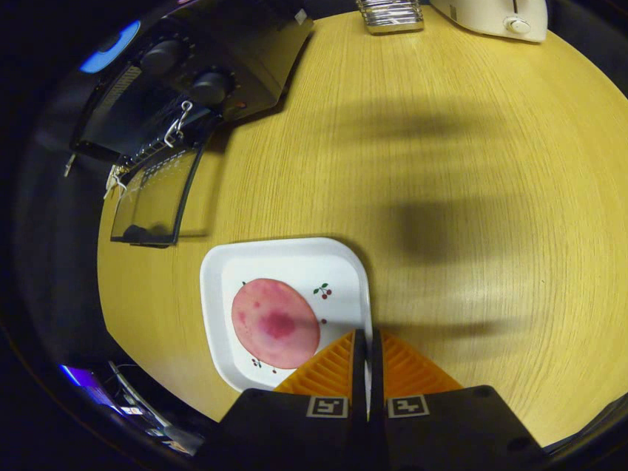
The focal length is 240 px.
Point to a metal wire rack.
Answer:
[387,5]

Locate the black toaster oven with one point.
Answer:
[240,41]

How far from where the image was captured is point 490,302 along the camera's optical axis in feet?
0.35

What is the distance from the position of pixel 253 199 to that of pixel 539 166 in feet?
0.74

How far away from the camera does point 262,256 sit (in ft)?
0.55

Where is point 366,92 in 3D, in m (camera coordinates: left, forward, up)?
(-0.038, 0.175, 0.149)

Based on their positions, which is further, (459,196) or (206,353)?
(206,353)

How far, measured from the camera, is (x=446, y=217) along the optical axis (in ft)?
0.44

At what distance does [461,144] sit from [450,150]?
11mm

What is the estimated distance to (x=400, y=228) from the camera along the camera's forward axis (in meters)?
0.14

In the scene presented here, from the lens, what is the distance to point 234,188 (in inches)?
8.17

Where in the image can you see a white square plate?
(284, 259)

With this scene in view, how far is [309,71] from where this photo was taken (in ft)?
0.71

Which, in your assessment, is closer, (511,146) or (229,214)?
(511,146)

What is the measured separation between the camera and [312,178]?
17.5 cm

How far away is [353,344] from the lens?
0.11 metres

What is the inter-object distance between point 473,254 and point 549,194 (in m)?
0.08

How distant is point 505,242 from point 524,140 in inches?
3.84

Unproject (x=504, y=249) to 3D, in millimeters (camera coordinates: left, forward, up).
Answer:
(-114, 111, -11)
